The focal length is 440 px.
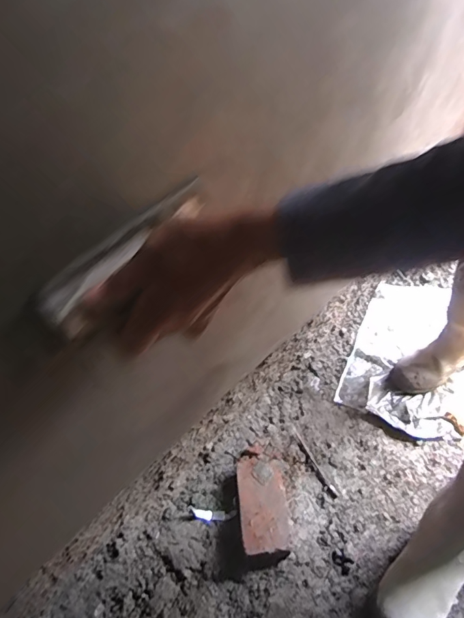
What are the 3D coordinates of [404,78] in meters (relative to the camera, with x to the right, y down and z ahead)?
(0.228, -0.305, 0.558)

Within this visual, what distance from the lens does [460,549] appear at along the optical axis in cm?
69.5

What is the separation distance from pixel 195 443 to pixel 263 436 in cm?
18.2

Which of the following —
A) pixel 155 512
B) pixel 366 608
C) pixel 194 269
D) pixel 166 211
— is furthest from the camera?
pixel 155 512

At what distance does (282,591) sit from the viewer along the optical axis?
2.517 ft

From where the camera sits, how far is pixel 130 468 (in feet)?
1.989

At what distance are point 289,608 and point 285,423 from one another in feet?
1.091

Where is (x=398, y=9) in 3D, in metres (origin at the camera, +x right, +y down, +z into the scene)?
(0.179, -0.323, 0.451)

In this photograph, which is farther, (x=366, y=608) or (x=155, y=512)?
(x=155, y=512)

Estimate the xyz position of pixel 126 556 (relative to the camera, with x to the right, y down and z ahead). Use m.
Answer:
(-0.186, 0.437, 0.800)

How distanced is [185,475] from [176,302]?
656mm

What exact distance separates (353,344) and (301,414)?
234mm

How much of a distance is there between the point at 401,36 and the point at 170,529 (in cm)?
86.3

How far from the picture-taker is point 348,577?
78.1 centimetres

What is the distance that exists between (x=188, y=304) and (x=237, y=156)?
0.156 meters

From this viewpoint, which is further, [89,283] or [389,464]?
[389,464]

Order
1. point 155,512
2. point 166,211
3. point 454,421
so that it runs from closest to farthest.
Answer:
point 166,211, point 155,512, point 454,421

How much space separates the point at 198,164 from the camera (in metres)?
0.362

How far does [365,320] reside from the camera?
1.131 meters

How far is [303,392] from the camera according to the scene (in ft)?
3.305

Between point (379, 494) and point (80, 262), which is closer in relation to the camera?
point (80, 262)

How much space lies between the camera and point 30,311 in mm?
321

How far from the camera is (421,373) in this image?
0.968m
